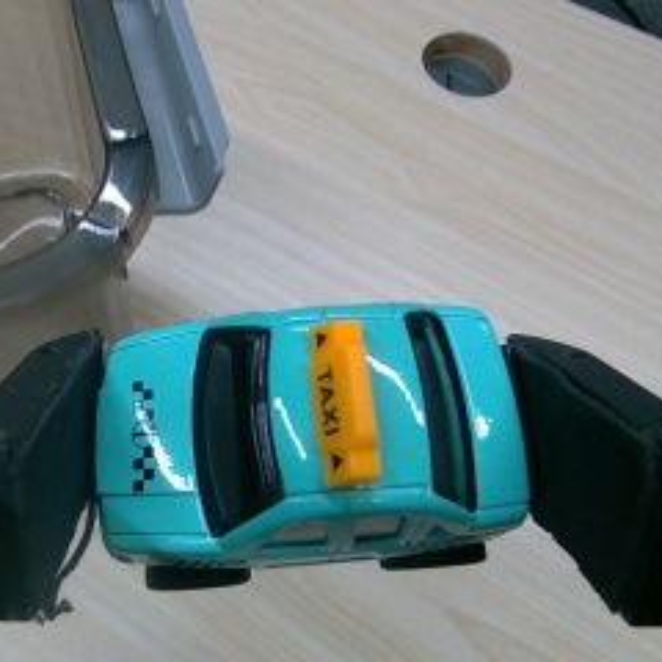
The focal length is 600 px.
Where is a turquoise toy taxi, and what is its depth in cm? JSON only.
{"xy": [310, 434], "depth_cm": 7.1}
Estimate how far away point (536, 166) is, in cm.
30.4
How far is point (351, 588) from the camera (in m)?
0.22
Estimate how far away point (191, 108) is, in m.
0.17
